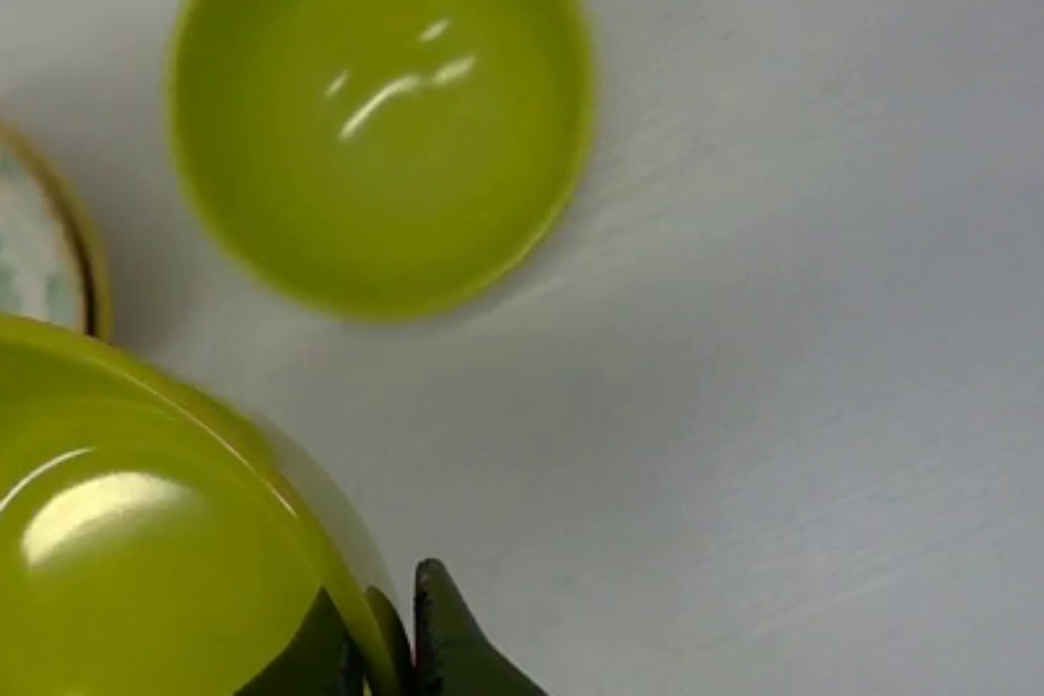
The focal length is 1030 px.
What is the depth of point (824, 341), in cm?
29.9
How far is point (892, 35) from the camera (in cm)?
28.3
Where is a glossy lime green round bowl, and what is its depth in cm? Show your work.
Position in the image: (380, 87)
Edge pixels: (170, 90), (590, 90)
Size in pixels = 590 - 170 = 420 px
Real size ≈ 10.8 cm
Depth = focal length · real size / size in pixels = 1030 · 10.8 / 420 = 26.5 cm
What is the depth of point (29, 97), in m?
0.33
